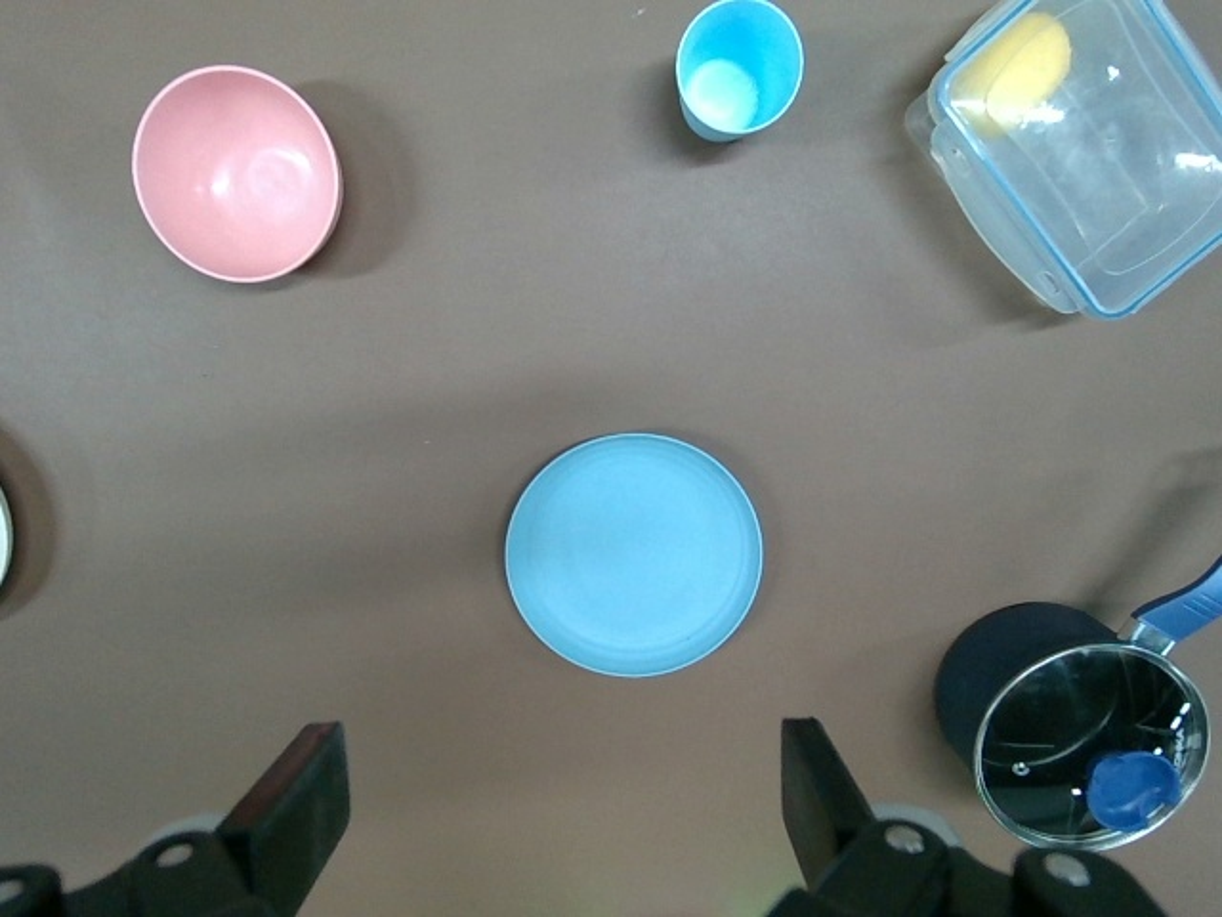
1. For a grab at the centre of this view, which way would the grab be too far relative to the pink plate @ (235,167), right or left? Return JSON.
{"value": "right"}
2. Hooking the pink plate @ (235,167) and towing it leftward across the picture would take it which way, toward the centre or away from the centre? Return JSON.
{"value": "away from the centre"}
